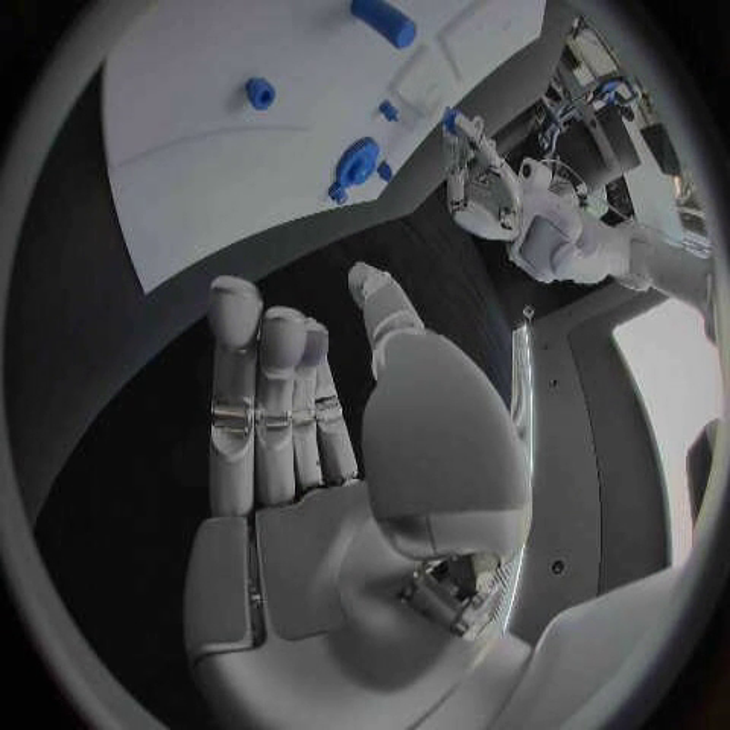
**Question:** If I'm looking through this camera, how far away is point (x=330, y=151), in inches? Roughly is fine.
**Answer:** It's about 7in away.

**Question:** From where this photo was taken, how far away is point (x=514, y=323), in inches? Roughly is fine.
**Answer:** Estimated at 90in.

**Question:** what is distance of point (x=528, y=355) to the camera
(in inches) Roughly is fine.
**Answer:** I'd say 79in.

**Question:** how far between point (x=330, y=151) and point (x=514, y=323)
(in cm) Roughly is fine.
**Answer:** approx 301cm

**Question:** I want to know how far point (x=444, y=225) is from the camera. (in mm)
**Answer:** Depth: 1590mm.

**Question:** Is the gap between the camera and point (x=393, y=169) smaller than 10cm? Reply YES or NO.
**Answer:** NO

